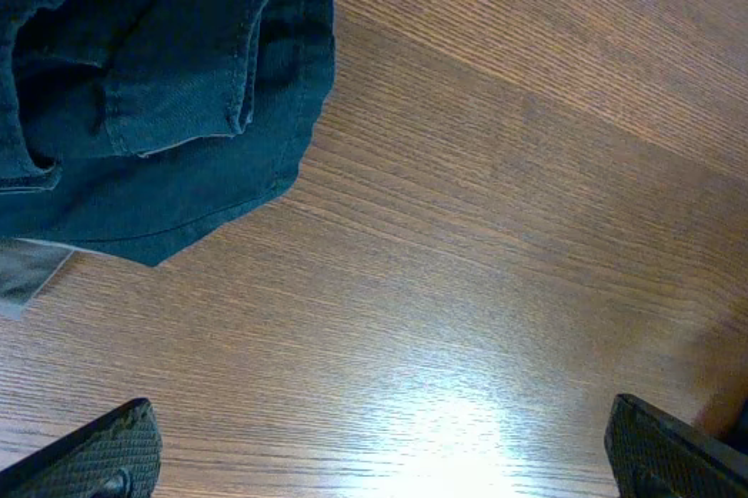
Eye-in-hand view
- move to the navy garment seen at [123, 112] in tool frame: 2.8 in left / 2.1 in up / 2.3 in forward
